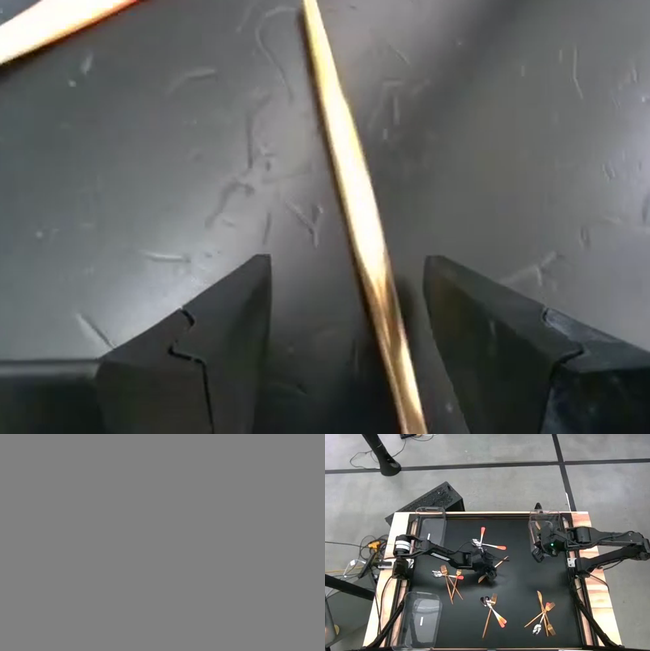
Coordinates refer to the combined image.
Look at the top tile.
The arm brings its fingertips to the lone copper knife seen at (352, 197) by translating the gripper 0.2 cm to the right, 1.5 cm up and 1.8 cm forward.
